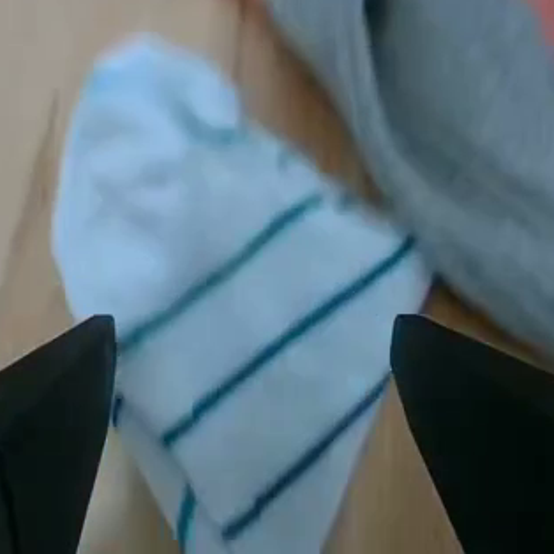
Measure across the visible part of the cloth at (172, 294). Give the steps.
Actual span ≈ 8.3 cm
Opposite edges: (54, 246), (385, 382)
Span in the image = √((385 − 54)² + (382 − 246)²) = 358 px
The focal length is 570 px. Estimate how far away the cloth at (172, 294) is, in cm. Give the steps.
Distance = focal length × actual span / span in the image = 570 × 8.3 / 358 = 13.2 cm
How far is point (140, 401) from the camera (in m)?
0.118
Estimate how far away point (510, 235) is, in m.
0.126
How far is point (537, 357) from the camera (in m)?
0.126
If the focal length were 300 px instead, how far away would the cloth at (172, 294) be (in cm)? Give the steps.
Distance = focal length × actual span / span in the image = 300 × 8.3 / 358 = 7.0 cm
